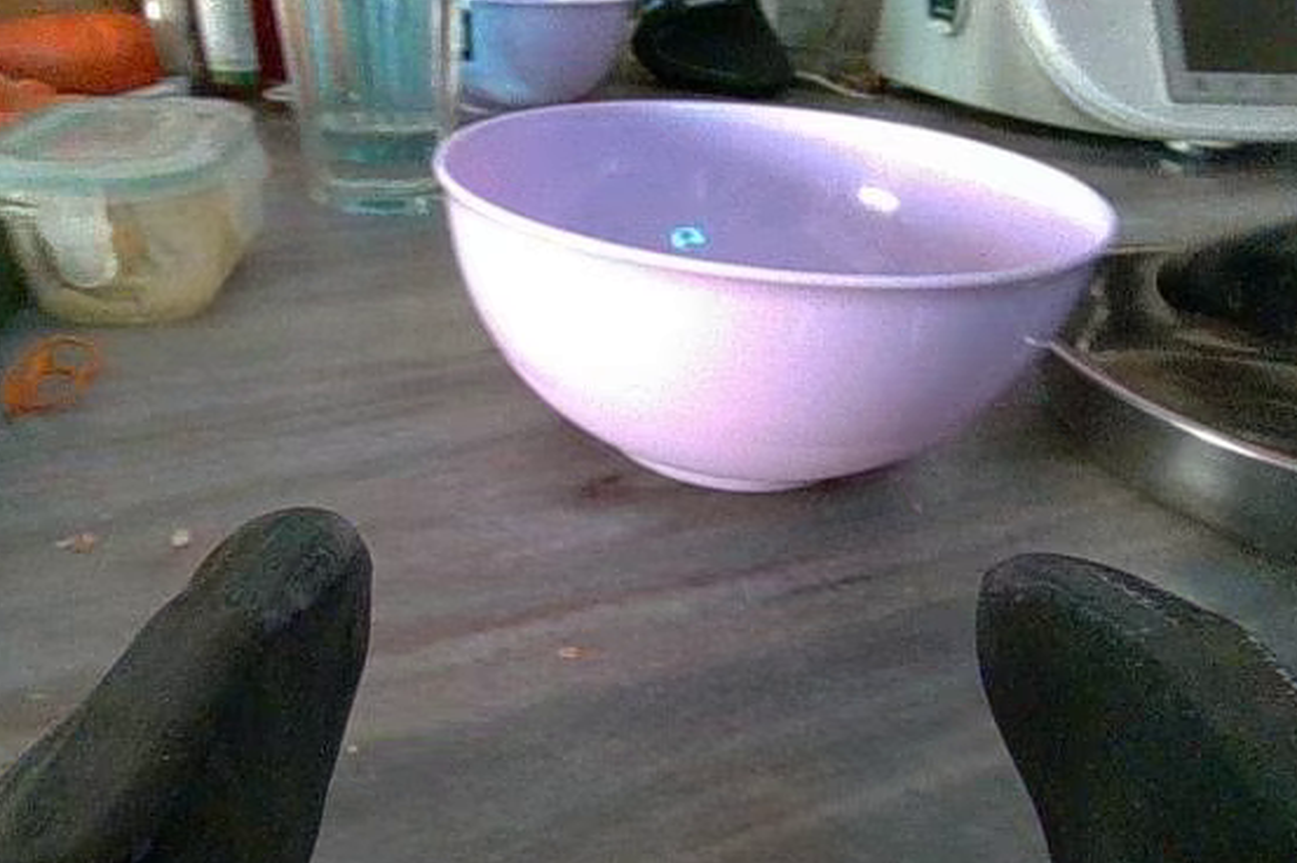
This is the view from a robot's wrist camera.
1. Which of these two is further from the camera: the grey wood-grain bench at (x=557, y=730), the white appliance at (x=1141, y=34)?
white appliance
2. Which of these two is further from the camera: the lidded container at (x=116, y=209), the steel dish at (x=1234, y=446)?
lidded container
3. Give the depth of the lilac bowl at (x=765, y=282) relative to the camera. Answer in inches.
6
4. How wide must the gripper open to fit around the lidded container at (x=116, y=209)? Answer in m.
0.07
